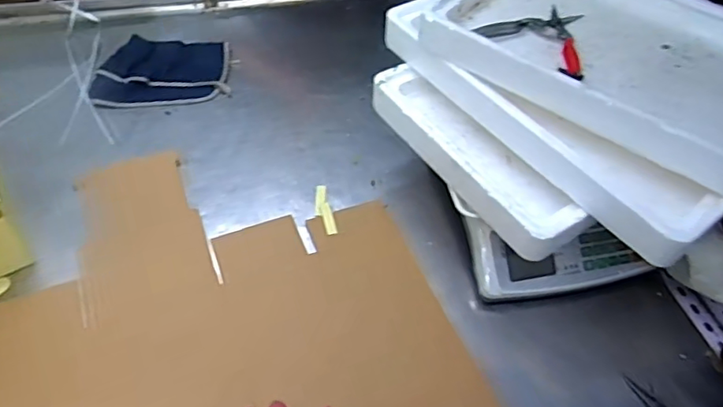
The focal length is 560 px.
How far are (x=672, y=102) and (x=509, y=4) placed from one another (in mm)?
236

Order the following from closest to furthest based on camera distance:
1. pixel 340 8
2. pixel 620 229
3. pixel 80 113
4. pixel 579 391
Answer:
pixel 620 229 < pixel 579 391 < pixel 80 113 < pixel 340 8

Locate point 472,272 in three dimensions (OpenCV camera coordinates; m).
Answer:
(0.134, 0.081, 0.676)

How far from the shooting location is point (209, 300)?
2.180 feet

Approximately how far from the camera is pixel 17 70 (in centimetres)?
87.5

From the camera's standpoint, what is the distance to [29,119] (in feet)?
2.638

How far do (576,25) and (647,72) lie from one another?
0.107 m

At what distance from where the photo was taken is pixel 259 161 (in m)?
0.777

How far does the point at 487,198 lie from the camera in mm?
582

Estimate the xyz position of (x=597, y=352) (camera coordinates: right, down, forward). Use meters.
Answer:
(0.260, 0.162, 0.619)

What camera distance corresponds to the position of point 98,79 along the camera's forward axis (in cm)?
85.8

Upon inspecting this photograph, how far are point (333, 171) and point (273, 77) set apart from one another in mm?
232

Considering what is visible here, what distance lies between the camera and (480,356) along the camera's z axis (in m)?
0.617

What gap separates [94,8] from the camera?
37.80 inches

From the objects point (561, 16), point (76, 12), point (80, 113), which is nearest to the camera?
point (561, 16)

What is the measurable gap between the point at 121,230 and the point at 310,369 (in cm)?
28.1

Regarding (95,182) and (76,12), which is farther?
(76,12)

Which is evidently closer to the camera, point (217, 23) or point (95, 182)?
point (95, 182)

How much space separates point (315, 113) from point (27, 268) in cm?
40.9

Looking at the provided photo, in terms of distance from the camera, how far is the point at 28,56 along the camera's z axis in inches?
35.24

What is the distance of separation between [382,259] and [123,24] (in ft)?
2.069

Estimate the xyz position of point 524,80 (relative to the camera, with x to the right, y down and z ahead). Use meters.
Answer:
(0.178, -0.134, 0.590)

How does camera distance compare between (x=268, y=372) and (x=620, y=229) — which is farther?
(x=268, y=372)
